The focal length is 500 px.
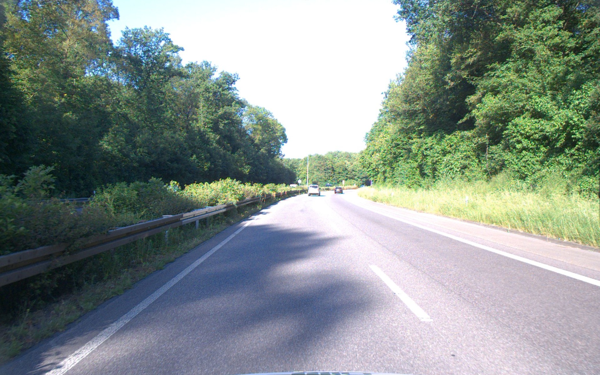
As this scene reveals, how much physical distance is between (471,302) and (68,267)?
18.9 ft

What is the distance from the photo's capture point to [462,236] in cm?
1642

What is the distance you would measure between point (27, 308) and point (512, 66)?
2696 cm

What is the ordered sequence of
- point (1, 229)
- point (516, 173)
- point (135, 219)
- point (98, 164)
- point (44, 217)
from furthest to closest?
point (98, 164)
point (516, 173)
point (135, 219)
point (44, 217)
point (1, 229)

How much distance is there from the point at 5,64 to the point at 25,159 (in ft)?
26.8

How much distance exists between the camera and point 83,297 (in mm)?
6561

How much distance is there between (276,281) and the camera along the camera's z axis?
8.15m

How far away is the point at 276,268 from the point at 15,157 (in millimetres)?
35094

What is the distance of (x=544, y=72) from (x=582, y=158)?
661 cm

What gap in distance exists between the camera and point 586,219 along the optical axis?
15.0 metres

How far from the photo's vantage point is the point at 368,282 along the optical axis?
816 centimetres

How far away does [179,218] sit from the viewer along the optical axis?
13.3 meters

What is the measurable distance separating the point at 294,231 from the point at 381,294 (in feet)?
33.9

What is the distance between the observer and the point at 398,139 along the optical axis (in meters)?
64.7

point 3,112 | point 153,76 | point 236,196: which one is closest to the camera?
point 236,196

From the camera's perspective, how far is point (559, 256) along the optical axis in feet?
38.5

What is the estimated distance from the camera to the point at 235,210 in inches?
910

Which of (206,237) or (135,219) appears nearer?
(135,219)

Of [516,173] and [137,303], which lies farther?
[516,173]

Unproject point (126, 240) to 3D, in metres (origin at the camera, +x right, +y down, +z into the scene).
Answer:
(-3.16, 0.94, 8.92)

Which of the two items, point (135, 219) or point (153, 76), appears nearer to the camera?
point (135, 219)

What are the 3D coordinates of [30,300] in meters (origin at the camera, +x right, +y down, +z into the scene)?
(-3.31, 1.34, 6.08)

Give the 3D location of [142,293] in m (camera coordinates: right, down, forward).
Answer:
(-2.30, 1.48, 7.15)
